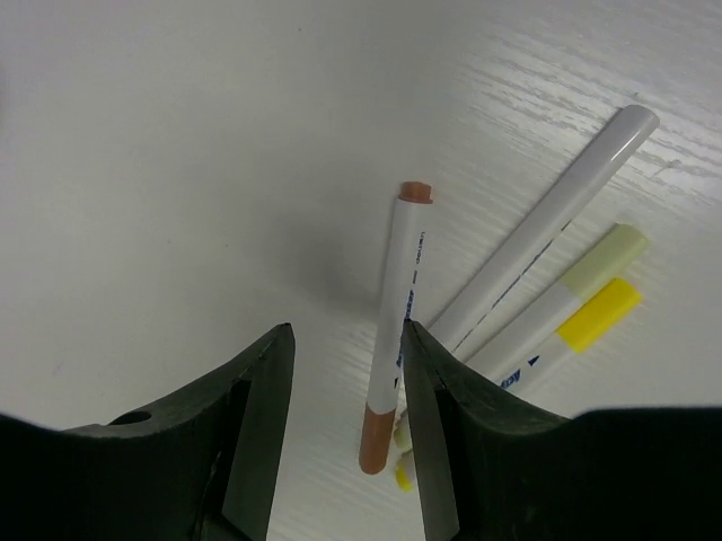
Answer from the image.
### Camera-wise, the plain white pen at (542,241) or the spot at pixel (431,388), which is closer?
spot at pixel (431,388)

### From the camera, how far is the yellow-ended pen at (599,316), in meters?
0.160

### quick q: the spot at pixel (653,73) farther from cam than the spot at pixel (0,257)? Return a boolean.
false

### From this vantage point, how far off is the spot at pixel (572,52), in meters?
0.147

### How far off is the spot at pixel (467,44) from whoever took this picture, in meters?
0.152

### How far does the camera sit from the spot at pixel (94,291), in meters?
0.199

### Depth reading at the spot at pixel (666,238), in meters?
0.155

